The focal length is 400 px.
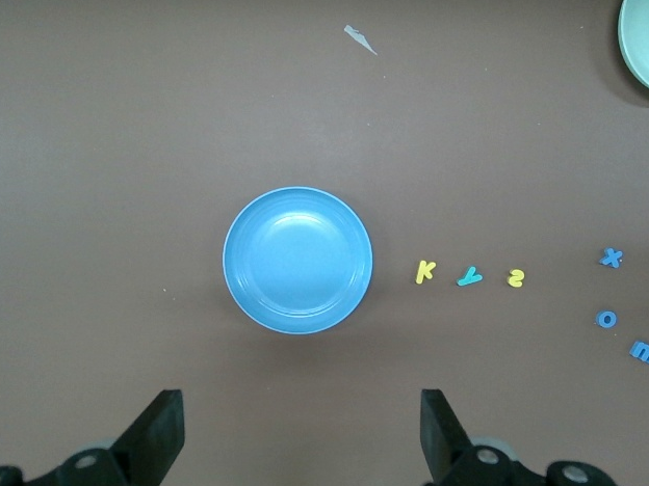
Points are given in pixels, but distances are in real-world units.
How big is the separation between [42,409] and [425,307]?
22.39 inches

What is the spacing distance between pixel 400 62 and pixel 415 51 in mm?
24

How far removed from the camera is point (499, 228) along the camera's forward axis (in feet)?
1.813

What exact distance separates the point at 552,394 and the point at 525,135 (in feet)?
1.223

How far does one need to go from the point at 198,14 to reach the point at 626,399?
0.804 metres

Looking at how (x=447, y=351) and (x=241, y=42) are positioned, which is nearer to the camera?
(x=241, y=42)

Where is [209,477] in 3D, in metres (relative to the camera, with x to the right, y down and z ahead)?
(-0.170, 0.346, 0.589)

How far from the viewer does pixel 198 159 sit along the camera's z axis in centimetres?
54.2

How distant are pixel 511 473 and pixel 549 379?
571 mm

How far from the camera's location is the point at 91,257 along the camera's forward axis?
1.821 feet

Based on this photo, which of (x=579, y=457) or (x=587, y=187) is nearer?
(x=587, y=187)

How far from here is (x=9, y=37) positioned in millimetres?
526

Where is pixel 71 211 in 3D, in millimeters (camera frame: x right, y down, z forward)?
(-345, -43, 549)

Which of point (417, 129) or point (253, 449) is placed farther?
point (253, 449)

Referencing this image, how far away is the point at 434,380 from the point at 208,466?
0.354m

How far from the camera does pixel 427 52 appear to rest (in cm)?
52.9

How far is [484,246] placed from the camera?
555mm

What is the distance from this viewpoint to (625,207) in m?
0.550

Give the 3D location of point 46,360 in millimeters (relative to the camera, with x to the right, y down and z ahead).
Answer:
(-395, 168, 570)

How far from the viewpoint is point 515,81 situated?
0.533 meters

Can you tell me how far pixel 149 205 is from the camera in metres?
0.548
